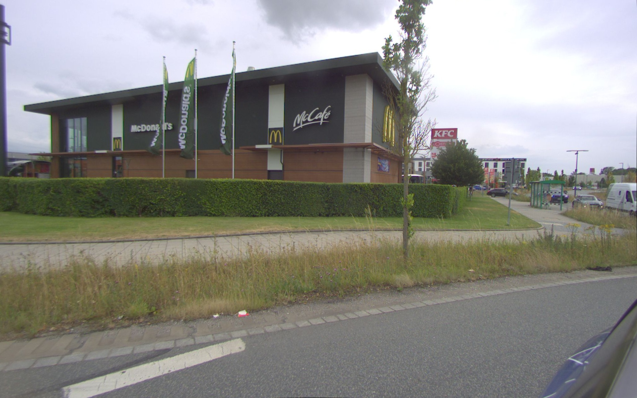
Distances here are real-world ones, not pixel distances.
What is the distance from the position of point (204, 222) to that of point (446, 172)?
31.9 m

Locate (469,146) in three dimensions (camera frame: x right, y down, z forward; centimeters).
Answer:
(1672, -503, 3536)

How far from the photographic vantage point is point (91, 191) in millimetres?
13071

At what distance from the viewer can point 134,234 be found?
29.2ft

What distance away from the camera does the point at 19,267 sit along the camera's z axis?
5103mm

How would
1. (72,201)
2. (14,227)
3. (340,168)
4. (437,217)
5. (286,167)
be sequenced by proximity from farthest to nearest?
(286,167)
(340,168)
(437,217)
(72,201)
(14,227)

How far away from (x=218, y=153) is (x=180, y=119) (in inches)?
198

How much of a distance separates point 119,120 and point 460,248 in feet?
116

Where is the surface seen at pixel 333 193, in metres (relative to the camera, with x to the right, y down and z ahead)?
(0.93, -0.08, 15.53)

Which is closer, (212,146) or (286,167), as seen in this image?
(286,167)

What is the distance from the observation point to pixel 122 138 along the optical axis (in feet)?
108

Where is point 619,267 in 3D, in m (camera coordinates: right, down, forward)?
(6.30, 1.43, 6.80)

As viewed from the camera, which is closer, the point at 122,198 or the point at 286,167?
the point at 122,198

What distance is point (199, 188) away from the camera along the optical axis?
13.9m

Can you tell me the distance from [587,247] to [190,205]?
13.1 meters

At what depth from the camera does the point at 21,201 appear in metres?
14.0

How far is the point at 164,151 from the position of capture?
2957 centimetres

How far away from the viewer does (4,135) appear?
3725cm

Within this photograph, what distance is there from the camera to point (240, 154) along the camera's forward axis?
26624mm

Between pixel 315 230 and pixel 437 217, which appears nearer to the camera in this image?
pixel 315 230

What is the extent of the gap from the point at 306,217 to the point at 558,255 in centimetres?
928

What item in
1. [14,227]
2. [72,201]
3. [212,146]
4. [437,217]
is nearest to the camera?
[14,227]

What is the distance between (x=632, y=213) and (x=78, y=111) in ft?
159
